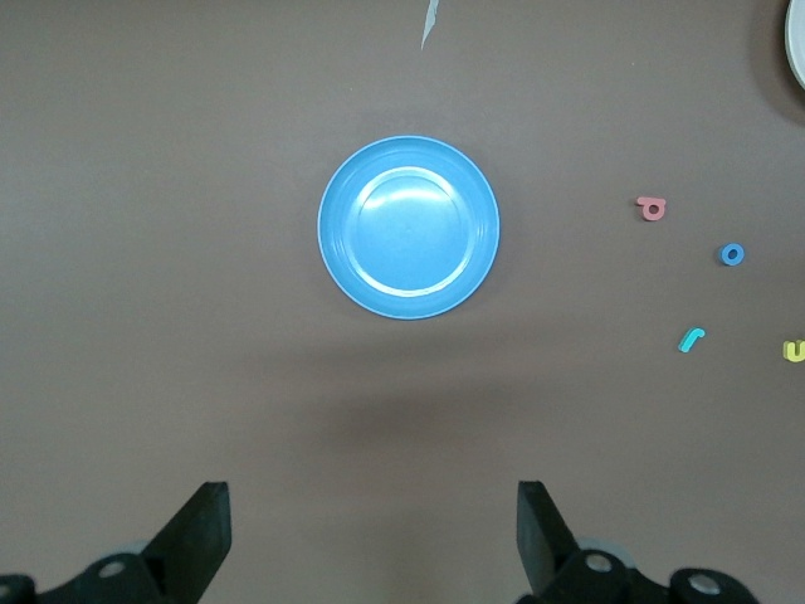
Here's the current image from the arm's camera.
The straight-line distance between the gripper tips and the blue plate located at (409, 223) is 41.3cm.
